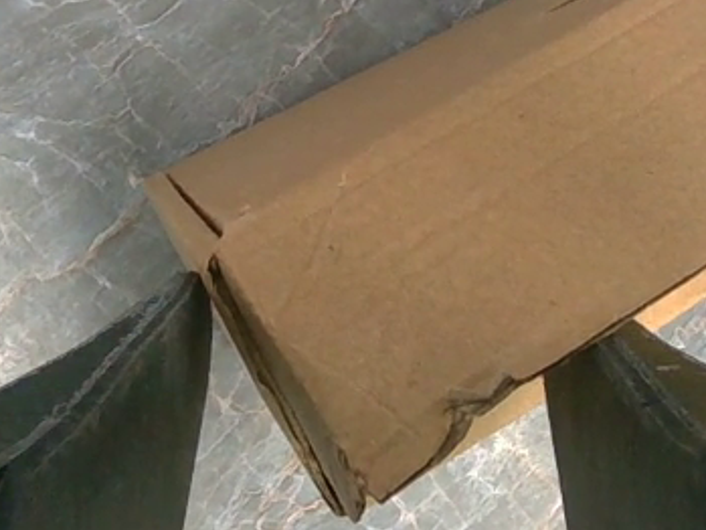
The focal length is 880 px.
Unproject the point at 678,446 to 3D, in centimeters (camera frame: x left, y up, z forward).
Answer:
(-3.0, -1.6, 8.0)

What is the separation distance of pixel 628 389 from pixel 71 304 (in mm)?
159

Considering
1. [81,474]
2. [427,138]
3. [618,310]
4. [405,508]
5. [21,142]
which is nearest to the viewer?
[81,474]

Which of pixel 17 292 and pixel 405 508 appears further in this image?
pixel 405 508

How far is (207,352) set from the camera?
0.144 m

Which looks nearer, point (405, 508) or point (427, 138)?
point (427, 138)

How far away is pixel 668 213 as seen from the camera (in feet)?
0.398

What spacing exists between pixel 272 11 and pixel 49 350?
0.102 meters

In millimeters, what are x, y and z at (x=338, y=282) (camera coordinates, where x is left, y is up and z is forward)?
(2, -2, 126)

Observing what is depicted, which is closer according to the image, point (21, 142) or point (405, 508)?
point (21, 142)

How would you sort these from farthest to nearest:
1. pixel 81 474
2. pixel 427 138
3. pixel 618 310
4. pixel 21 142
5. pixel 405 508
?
pixel 405 508, pixel 21 142, pixel 427 138, pixel 618 310, pixel 81 474

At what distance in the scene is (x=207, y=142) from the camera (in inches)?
8.79

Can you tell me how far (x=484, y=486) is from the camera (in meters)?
0.256

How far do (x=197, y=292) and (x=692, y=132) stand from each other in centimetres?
7.9

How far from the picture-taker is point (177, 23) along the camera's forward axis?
0.217 meters

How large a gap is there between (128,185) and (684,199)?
0.466ft

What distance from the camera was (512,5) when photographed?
226mm

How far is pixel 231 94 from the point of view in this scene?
22.3cm

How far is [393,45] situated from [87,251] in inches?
3.76

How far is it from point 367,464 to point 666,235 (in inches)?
2.02

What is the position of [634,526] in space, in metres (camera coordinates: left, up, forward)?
(-0.030, -0.028, 0.095)

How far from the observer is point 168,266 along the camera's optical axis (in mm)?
225

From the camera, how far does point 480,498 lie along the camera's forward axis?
256mm
